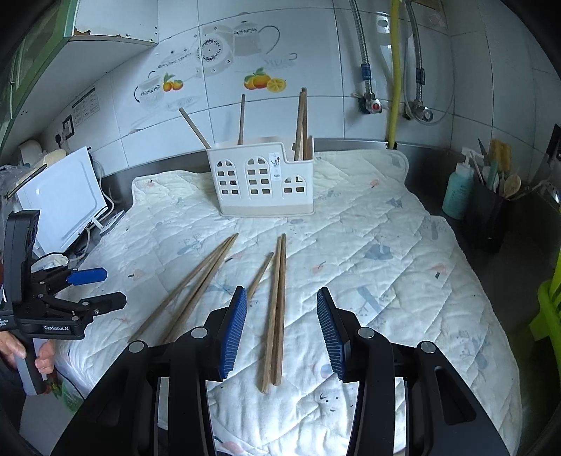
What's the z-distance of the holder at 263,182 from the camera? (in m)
around 0.375 m
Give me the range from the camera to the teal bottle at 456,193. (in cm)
around 33.9 cm
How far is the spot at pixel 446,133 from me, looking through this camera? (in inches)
around 16.1 in
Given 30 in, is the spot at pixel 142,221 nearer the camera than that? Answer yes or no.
yes
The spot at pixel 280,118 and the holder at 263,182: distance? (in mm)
around 210 mm
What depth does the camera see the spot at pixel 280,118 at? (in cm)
around 46.1 cm
